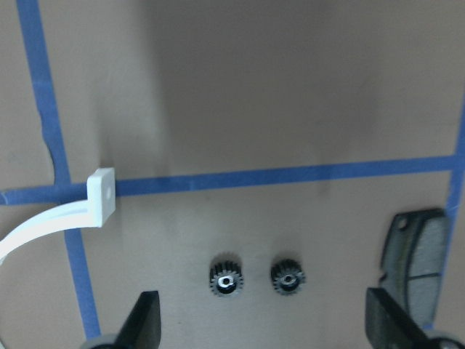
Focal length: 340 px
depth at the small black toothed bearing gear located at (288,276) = 25 centimeters
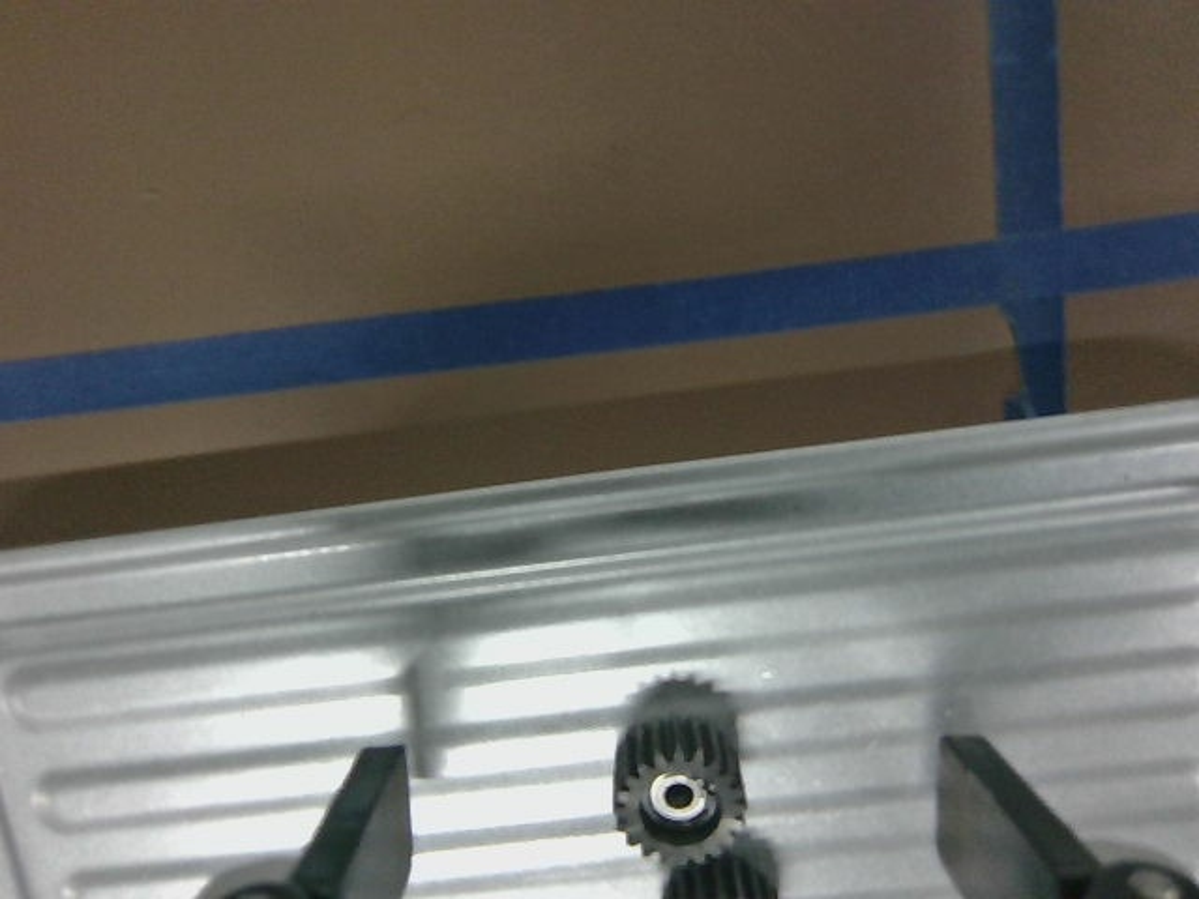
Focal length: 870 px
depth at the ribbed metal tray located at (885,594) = 14 centimeters
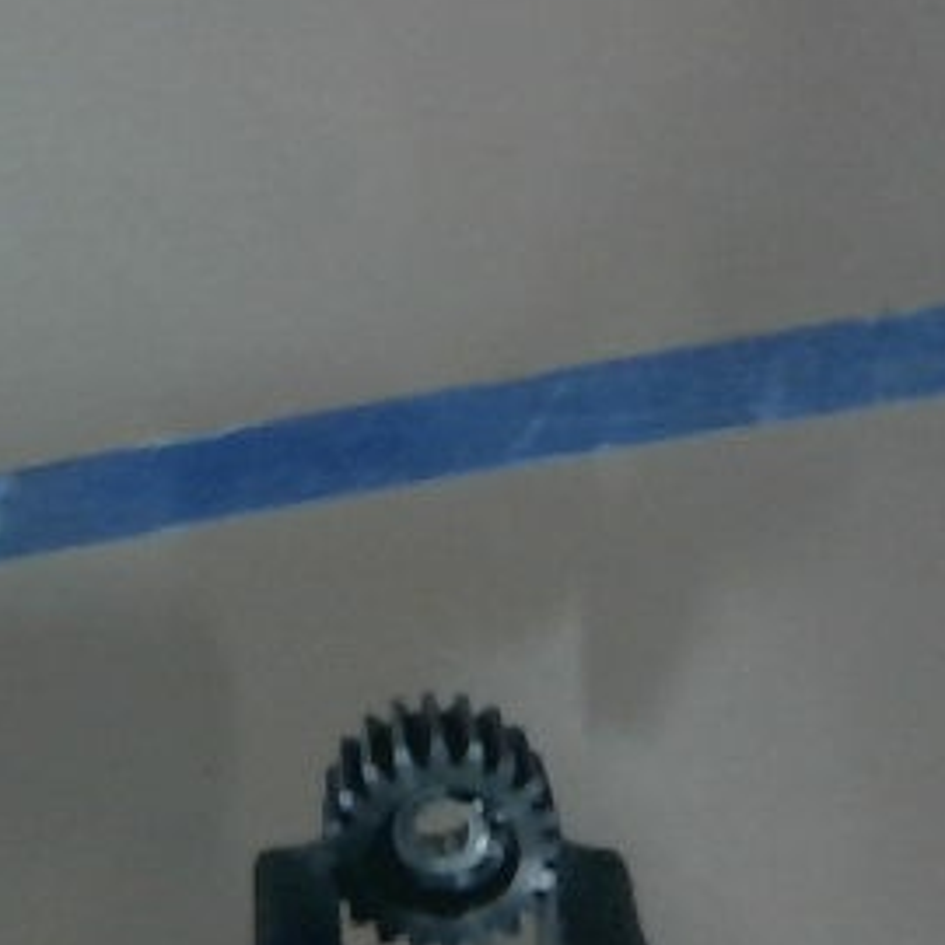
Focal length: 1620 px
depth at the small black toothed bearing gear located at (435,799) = 16 centimeters
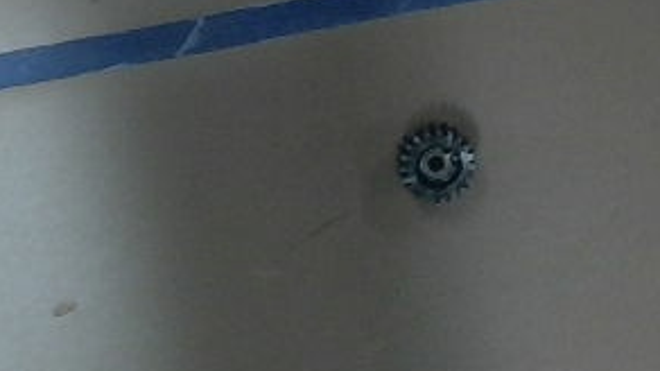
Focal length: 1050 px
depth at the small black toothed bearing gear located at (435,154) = 29 centimeters
